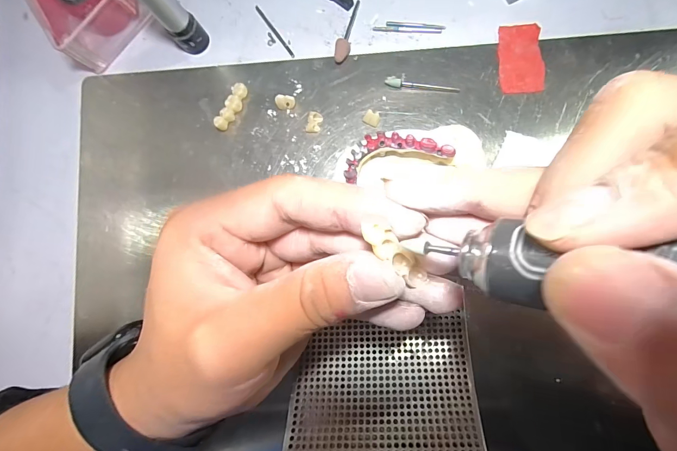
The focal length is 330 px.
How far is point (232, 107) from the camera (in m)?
0.21
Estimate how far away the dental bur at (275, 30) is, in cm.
22.2
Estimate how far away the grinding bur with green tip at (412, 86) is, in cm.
21.1
